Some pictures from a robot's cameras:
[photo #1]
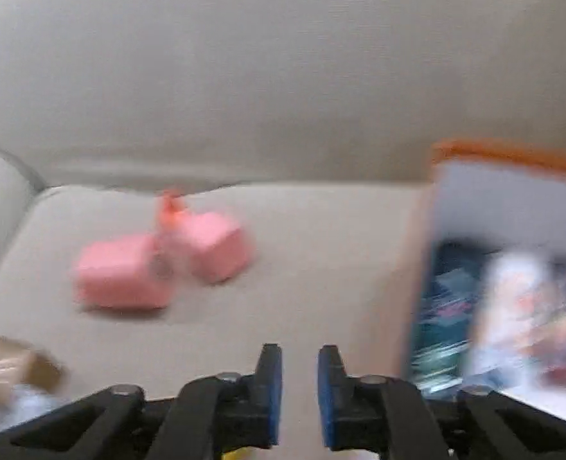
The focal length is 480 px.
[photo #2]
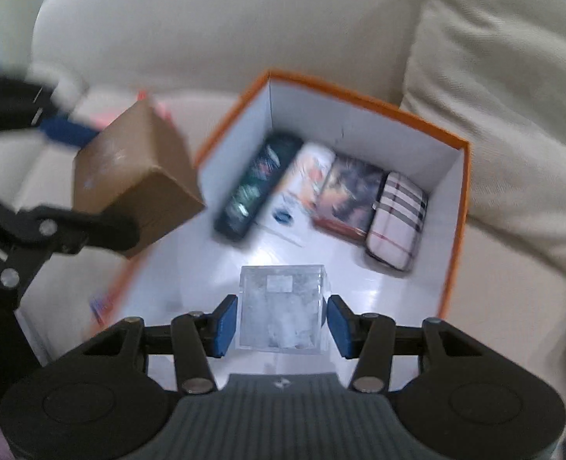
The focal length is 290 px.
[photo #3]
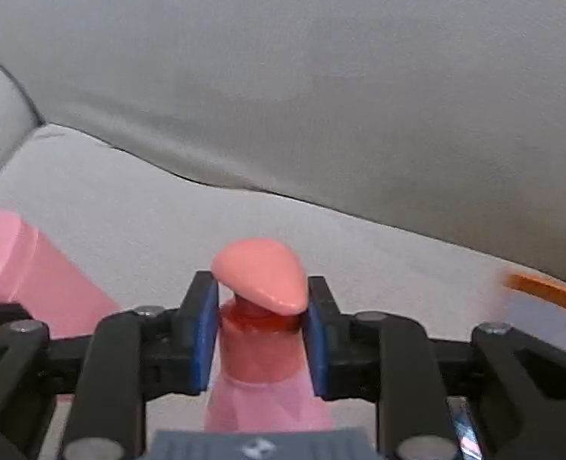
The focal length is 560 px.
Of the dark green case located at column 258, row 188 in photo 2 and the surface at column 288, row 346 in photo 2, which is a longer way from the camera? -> the dark green case located at column 258, row 188 in photo 2
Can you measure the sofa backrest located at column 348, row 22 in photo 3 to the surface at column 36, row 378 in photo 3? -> 34.4 centimeters
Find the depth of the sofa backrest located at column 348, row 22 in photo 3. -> 37.0 centimeters
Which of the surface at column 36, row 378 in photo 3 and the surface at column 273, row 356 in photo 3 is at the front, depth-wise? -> the surface at column 36, row 378 in photo 3
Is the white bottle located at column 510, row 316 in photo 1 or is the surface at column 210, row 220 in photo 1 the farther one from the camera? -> the surface at column 210, row 220 in photo 1
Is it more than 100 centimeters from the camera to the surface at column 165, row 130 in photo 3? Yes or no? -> no
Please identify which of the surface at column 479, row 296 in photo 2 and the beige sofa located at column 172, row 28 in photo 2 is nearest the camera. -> the surface at column 479, row 296 in photo 2
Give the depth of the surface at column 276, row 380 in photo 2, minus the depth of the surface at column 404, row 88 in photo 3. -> -31.5 centimeters
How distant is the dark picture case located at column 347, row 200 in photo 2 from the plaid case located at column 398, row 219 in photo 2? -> 5.9 centimeters
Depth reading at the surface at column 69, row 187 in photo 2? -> 40.1 centimeters
